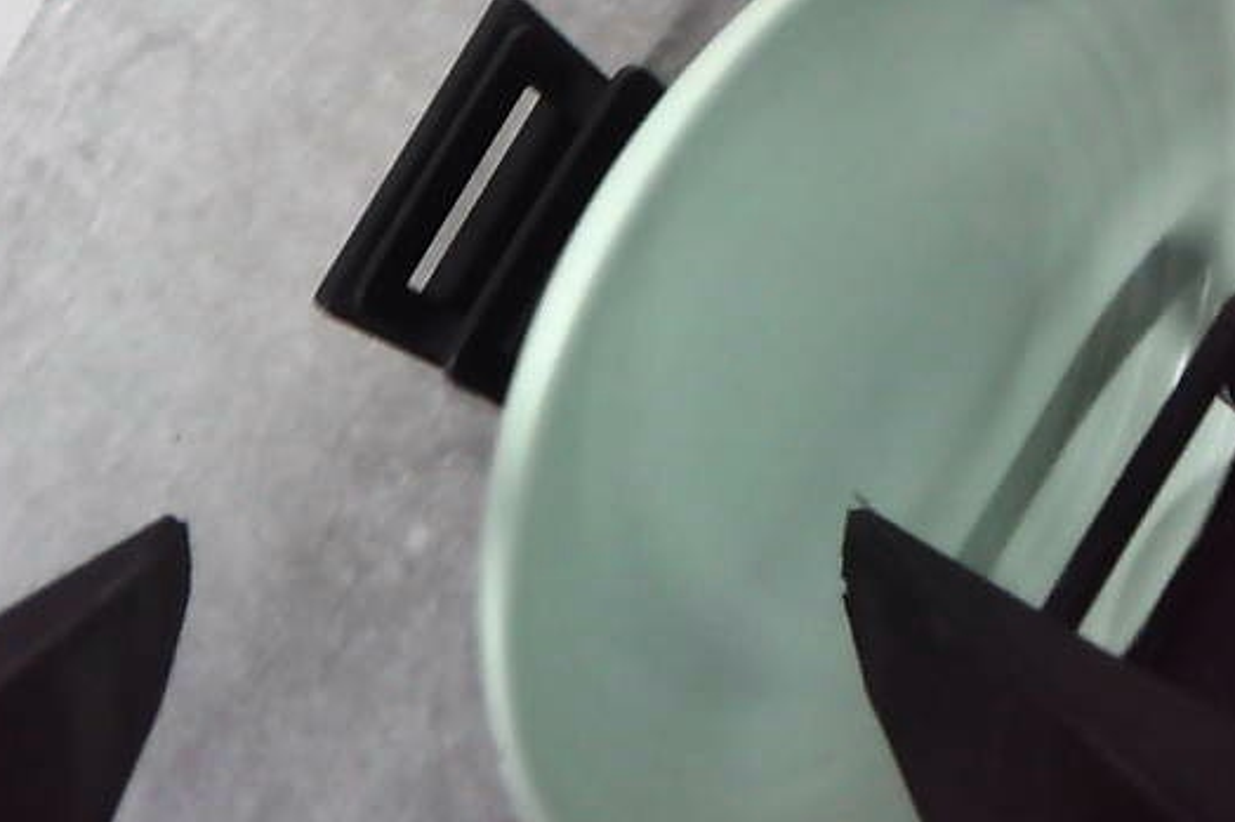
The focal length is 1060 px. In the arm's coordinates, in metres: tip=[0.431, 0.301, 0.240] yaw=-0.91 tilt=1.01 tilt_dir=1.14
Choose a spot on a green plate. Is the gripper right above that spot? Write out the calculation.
Green plate: at (849, 345)
Where the gripper would land: (985, 718)
Gap right in the image ≈ 0.016 m, after correcting for the viewing angle (in raw pixels, the point is left of the landing spot)
Gap up in the image ≈ 0.053 m
Image right, in the arm's axes = (cos(yaw), sin(yaw)) = (cos(-0.91), sin(-0.91)) = (0.614, -0.790)
Image up, in the arm's axes = (-sin(yaw), cos(yaw)) = (0.790, 0.614)
Move = gap right × image right + gap up × image up = 0.016 × (0.614, -0.790) + 0.053 × (0.790, 0.614) = (0.052, 0.020) m
Target = tip + move = (0.431, 0.301) + (0.052, 0.020) = (0.483, 0.321) m
Length of the move = √(0.052² + 0.020²) = 0.056 m
Lined up (within 0.02 m)? 0.056 ≥ 0.02, so no
